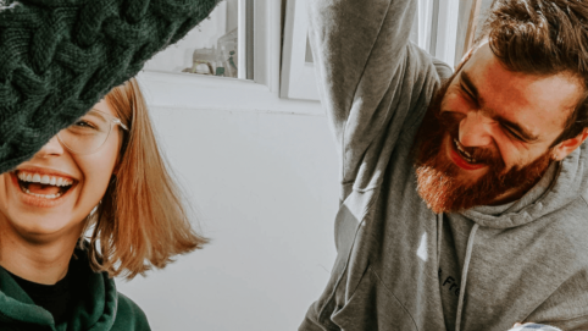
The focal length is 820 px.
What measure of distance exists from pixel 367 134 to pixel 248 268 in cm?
60

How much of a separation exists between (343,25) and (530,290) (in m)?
0.52

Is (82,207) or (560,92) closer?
(82,207)

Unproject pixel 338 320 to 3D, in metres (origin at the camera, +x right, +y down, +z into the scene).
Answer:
(0.08, 0.27, 1.40)

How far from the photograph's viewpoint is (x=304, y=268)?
6.74 feet

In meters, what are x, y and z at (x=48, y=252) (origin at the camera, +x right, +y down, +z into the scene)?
(-0.32, 0.12, 1.11)

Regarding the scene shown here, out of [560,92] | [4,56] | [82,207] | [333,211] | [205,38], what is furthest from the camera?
[333,211]

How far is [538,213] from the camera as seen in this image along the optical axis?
52.3 inches

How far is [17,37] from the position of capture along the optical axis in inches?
29.9

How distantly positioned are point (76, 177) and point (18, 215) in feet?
0.28

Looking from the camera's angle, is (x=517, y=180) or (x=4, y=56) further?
(x=517, y=180)

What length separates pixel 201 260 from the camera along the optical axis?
1.74 metres

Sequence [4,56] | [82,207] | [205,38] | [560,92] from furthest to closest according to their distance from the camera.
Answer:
[205,38] > [560,92] > [82,207] > [4,56]

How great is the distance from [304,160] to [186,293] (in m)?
0.51

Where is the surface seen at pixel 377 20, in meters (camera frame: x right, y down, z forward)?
(0.13, -0.22, 1.24)

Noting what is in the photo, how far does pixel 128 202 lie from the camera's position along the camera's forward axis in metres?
1.19

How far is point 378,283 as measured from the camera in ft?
4.55

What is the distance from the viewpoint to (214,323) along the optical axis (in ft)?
5.79

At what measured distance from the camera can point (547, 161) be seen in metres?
1.37

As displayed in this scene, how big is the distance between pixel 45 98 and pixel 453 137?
72 centimetres

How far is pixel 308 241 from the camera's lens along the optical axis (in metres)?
2.07

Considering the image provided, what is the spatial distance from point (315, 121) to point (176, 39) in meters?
1.26

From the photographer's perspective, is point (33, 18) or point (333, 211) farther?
point (333, 211)
